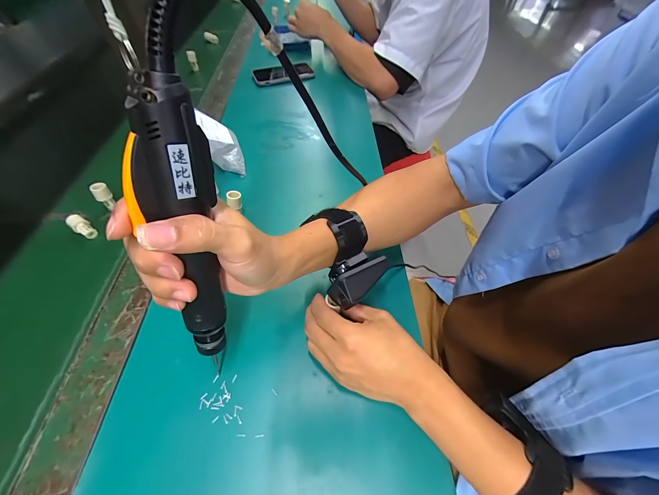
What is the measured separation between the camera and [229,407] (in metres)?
0.26

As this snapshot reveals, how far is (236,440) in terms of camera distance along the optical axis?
24.7 cm

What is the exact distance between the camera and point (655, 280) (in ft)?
0.55

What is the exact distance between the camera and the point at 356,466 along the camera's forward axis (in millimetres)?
241

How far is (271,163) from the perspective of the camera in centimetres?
48.5

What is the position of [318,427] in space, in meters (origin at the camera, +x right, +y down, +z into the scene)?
(-0.010, 0.166, 0.258)

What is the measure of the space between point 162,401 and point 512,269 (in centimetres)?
37.7

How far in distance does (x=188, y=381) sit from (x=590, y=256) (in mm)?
371

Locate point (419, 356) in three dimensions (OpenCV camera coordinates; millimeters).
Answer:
(79, 96, 245)

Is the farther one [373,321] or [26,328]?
[26,328]

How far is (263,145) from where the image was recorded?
1.691ft

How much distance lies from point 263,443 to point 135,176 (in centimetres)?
23.7

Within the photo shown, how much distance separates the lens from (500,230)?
29.1cm

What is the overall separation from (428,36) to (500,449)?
685mm

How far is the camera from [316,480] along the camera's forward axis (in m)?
0.23

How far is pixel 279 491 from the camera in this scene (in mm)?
229

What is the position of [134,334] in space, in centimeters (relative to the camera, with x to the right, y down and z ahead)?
(-20.5, 9.2, 29.5)

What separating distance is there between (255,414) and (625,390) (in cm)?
27.0

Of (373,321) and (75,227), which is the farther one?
(75,227)

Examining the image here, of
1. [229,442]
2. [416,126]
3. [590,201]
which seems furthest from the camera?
[416,126]

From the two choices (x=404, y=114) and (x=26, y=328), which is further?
(x=404, y=114)

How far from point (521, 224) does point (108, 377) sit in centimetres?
42.7

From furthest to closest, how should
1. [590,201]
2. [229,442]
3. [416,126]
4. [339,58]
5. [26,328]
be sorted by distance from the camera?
[416,126]
[339,58]
[26,328]
[229,442]
[590,201]
